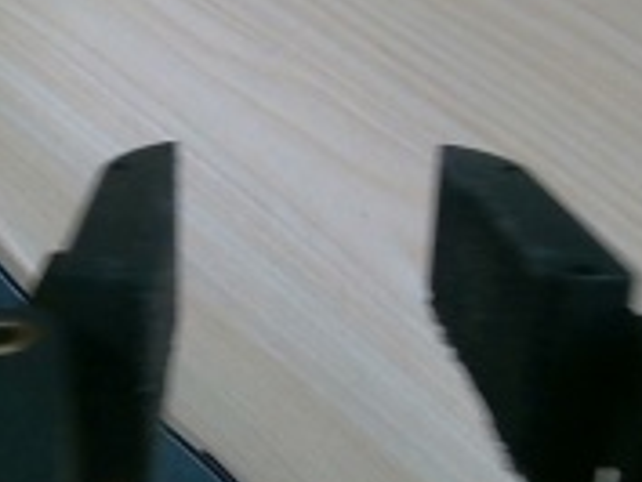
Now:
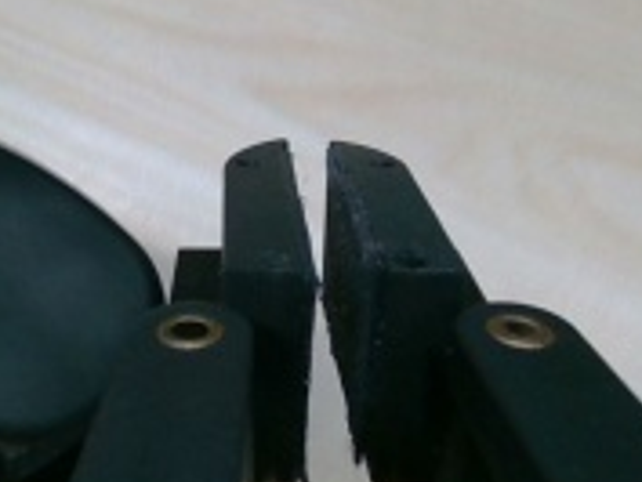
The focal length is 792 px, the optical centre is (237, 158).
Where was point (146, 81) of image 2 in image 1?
[306, 213]
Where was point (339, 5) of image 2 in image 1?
hidden
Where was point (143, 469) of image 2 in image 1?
on the gripper
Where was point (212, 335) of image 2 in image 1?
on the gripper
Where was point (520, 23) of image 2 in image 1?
out of view
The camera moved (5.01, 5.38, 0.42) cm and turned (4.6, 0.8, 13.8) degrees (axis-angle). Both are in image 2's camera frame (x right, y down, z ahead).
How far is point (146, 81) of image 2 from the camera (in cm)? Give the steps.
Match in image 1: (306, 213)
Lens distortion: small
With the camera's turn undone = (306, 213) rotated by (-4.6, -0.8, -13.8) degrees = (314, 260)
Shift in y = 260 - 81 = 179 px
Pixels from centre = 260 - 158 = 102 px
Depth = (focal length * move down - pixels from centre * move ahead) / shift = (792 * 5.38 - 102 * 0.42) / 179 = (4260.96 - 42.84) / 179 = 4218.12 / 179 = 23.6 cm
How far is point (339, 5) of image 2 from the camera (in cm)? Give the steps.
Match in image 1: hidden, so can't triangulate
Depth by eye ≈ 25.2 cm
